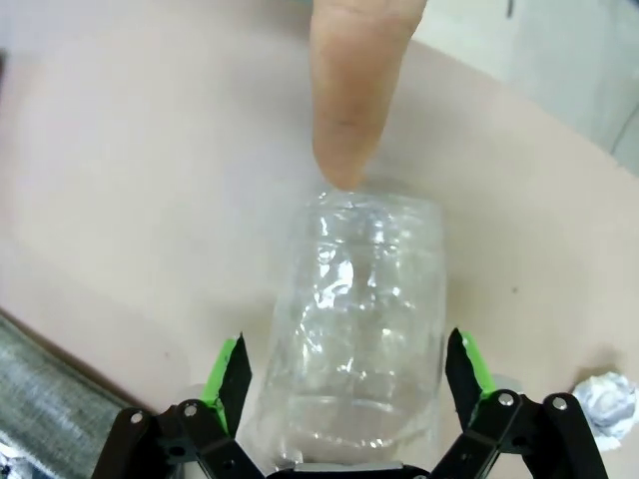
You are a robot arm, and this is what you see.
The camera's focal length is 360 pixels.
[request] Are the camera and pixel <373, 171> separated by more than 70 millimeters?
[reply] Yes
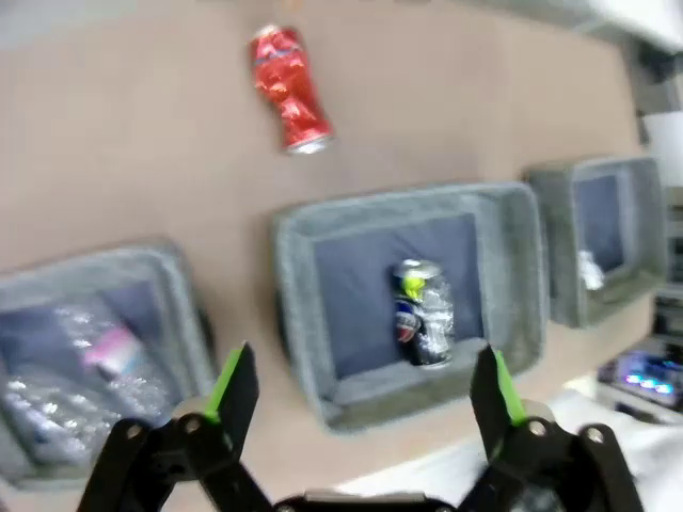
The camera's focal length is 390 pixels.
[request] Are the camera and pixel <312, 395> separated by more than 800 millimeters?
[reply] No
